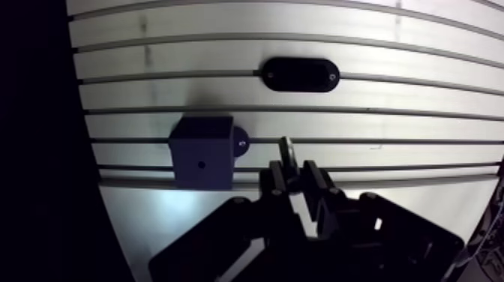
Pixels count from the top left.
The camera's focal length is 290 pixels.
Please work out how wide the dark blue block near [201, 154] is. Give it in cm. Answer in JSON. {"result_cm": 7.6}
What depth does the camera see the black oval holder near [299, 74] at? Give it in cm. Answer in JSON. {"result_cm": 36.0}
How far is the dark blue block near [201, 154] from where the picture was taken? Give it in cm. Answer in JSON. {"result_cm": 35.2}
